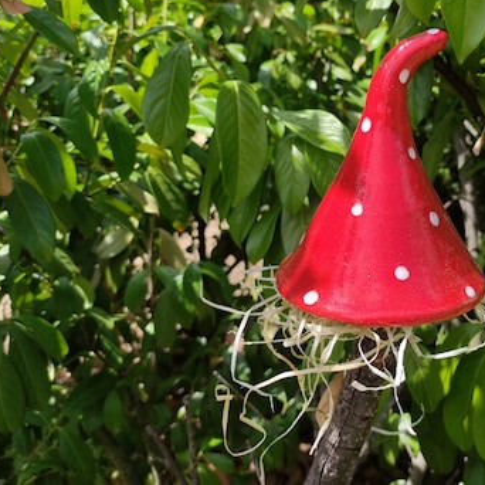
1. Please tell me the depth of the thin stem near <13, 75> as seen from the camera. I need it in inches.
30.4in
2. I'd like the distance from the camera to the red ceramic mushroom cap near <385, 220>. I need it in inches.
23.4in
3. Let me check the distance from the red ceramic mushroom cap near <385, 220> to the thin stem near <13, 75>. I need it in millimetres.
313mm
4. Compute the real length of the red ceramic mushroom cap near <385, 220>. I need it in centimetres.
14.6cm
